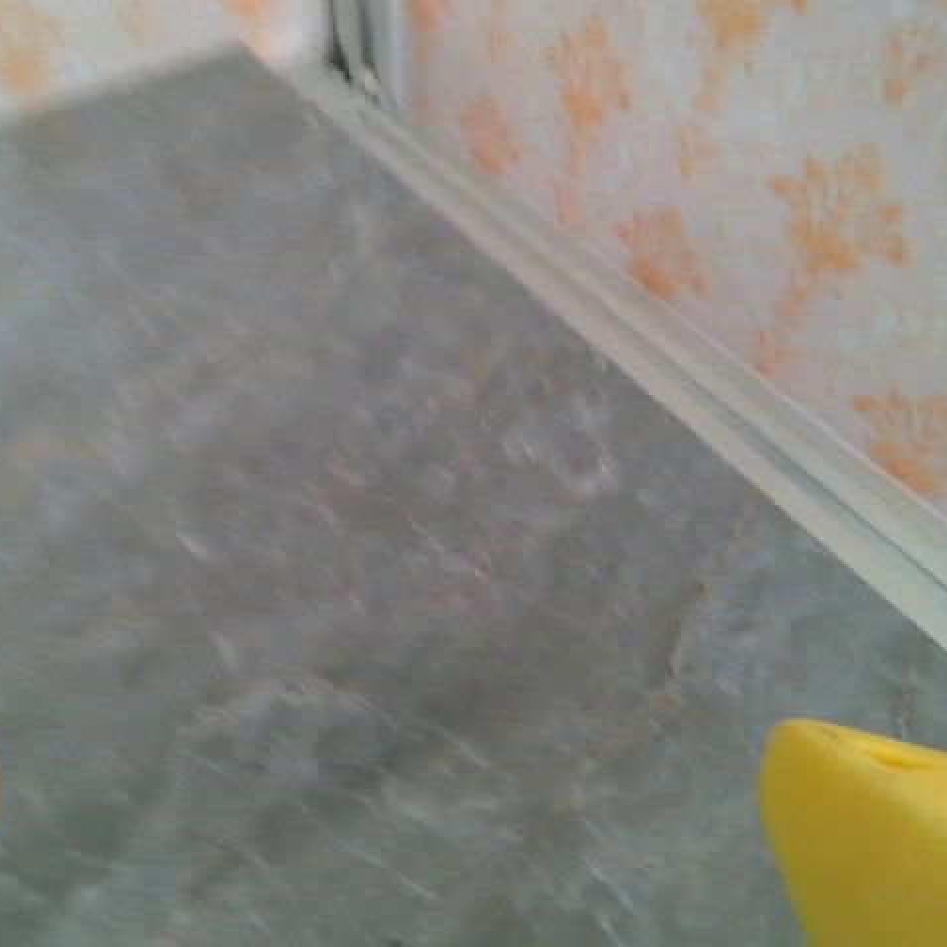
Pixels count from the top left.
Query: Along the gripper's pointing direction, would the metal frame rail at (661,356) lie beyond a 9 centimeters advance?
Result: Yes.
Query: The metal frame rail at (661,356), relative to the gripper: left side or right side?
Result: Right.
